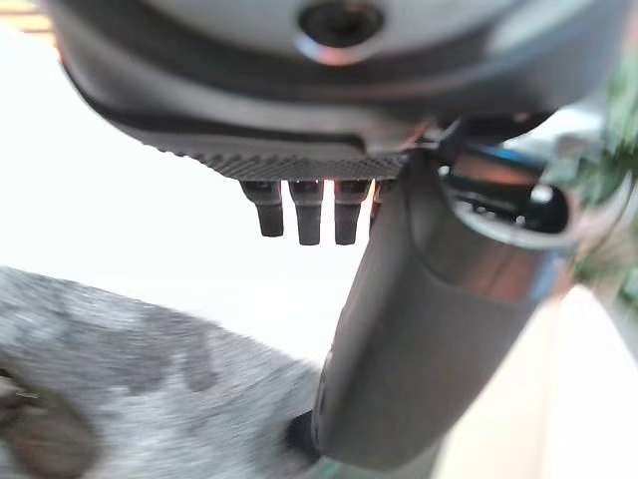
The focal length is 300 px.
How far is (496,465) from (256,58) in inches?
10.33

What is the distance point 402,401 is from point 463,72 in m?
0.063

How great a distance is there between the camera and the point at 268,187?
130mm

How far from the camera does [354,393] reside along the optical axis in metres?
0.072

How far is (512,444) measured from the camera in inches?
8.57

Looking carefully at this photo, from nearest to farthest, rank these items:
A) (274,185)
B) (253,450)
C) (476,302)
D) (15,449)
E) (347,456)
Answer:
1. (476,302)
2. (347,456)
3. (274,185)
4. (15,449)
5. (253,450)

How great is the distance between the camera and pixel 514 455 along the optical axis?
21.4 cm

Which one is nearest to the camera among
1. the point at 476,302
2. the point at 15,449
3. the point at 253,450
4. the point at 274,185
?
the point at 476,302

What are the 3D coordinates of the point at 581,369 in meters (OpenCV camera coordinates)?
(0.226, 0.106, 0.272)

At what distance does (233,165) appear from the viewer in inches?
2.92

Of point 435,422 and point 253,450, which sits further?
point 253,450

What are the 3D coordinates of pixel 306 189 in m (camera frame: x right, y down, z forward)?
(-0.012, -0.029, 0.136)

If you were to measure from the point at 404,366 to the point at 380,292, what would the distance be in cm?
1.6

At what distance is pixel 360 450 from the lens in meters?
0.082

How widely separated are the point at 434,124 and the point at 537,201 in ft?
0.075

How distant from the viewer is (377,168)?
74mm

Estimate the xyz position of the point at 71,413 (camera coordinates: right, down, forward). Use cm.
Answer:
(-29.8, 18.4, 34.3)

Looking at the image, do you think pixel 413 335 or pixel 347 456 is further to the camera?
pixel 347 456

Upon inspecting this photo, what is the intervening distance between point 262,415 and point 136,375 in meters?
0.185

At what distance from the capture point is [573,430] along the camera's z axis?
253 mm

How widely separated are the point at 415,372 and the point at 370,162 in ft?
0.152

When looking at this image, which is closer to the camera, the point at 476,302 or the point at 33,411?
the point at 476,302

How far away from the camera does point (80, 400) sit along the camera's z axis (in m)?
0.355
